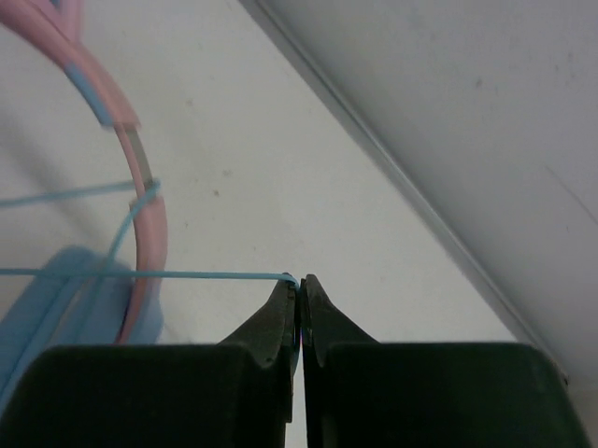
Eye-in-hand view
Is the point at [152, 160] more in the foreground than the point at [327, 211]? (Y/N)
Y
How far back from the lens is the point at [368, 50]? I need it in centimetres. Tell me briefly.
Somewhere near 47.9 cm.
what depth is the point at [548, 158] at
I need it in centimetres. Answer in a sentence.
It's roughly 41.6 cm from the lens.
